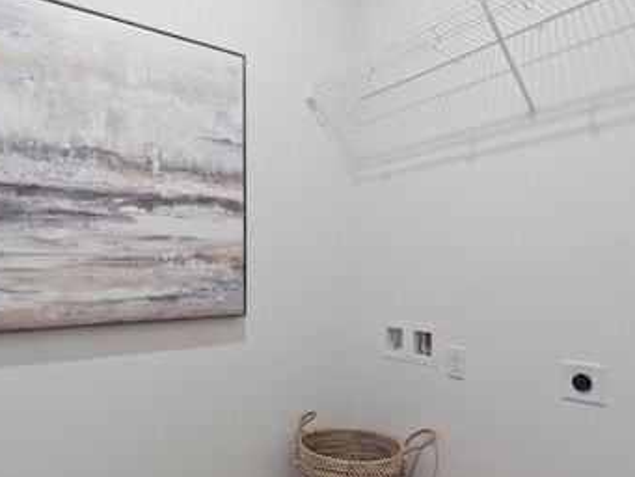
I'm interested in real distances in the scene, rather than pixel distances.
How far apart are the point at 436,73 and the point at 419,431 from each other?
127 cm

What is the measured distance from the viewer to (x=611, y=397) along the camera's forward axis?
4.76ft

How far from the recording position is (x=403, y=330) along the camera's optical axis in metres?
2.03

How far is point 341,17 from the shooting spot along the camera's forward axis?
2.30m

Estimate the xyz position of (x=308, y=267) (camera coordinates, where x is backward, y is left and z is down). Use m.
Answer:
(-2.12, 0.04, 0.12)

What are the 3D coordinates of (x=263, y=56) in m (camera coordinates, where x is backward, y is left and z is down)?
(-2.03, 0.20, -0.66)

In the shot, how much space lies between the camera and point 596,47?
1542 mm

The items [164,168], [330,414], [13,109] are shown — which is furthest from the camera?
[330,414]

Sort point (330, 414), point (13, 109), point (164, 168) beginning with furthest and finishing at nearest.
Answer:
point (330, 414) > point (164, 168) > point (13, 109)

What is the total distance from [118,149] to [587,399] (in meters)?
1.52

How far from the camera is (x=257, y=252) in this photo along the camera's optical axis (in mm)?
1965

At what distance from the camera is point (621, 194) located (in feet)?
4.82

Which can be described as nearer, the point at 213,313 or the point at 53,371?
the point at 53,371

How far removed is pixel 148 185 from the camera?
5.49 feet

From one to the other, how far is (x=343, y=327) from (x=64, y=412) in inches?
43.5

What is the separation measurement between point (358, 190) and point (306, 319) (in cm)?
58

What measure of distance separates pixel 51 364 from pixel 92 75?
0.84m

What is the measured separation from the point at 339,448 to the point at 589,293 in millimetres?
1074

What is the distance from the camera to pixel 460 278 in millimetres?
1851

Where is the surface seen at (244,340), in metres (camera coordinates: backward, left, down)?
(-1.92, 0.26, 0.37)

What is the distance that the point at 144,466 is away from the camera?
65.5 inches

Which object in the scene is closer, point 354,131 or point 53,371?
point 53,371

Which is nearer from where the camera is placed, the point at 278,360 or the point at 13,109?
the point at 13,109
